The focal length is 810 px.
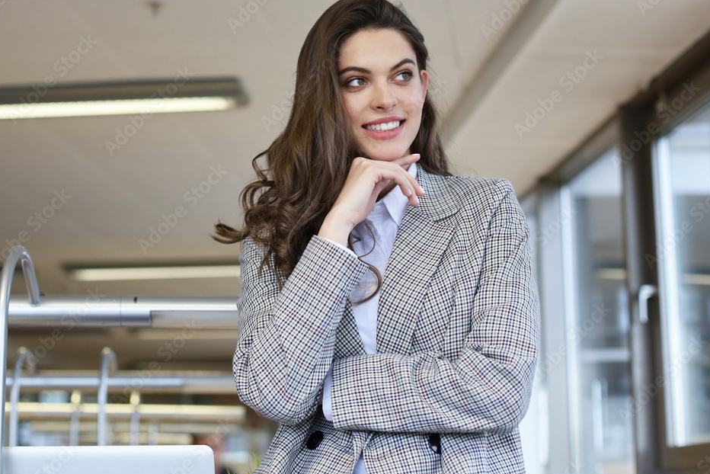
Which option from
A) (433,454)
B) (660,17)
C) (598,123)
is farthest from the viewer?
(598,123)

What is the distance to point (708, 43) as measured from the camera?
3544mm

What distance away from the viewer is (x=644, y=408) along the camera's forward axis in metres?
4.00

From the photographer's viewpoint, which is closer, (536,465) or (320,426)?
(320,426)

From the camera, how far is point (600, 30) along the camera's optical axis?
347 cm

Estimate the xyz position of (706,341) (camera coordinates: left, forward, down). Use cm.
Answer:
(-153, 351, 45)

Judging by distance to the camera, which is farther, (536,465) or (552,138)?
(536,465)

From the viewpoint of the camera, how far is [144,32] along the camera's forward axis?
3805 mm

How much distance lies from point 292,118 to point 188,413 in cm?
194

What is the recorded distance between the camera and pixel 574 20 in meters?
3.37

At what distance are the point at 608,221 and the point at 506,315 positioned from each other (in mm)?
3934

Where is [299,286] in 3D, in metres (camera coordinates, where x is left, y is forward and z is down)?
(0.08, 1.12, 0.07)

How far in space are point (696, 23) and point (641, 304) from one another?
4.60ft

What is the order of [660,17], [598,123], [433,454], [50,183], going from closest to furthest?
[433,454] → [660,17] → [598,123] → [50,183]

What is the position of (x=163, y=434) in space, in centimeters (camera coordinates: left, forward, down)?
(360, 1509, 371)

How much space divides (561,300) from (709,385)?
2.10 metres

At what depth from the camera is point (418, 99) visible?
136 centimetres

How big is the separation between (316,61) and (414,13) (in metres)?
2.40

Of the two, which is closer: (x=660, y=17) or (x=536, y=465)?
(x=660, y=17)

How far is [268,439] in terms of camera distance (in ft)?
52.4

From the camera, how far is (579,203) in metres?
5.30

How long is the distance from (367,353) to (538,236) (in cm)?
470

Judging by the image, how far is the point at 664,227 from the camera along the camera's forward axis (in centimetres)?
401
